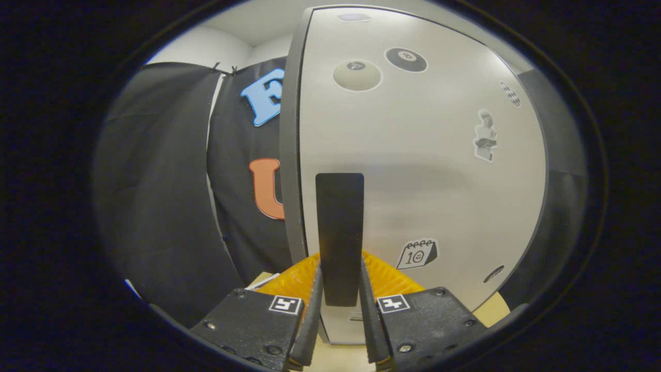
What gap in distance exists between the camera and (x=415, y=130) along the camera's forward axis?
0.361ft

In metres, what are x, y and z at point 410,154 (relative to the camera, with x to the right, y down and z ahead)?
(0.056, -0.033, 0.115)

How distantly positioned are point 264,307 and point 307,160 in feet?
0.371

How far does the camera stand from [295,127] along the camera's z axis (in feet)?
0.390

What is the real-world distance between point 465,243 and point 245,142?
2.796ft

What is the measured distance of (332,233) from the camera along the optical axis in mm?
108

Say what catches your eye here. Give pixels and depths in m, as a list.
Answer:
- shoe cabinet door [413, 155]: 0.114 m
- tall dark handle [339, 233]: 0.107 m

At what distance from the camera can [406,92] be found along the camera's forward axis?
10.2 centimetres

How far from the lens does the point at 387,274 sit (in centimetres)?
9.4

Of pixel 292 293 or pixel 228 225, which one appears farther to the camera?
pixel 228 225

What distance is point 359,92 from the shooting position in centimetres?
10.9

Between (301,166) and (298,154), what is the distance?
0.038ft

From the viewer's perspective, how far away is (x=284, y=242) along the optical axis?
70.3cm

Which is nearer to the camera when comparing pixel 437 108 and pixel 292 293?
pixel 292 293

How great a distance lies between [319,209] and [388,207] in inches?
2.17

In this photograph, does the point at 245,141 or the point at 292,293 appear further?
the point at 245,141

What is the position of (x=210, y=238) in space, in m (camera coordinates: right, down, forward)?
(-0.625, 0.262, 0.648)

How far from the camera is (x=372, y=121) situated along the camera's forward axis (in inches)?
4.45
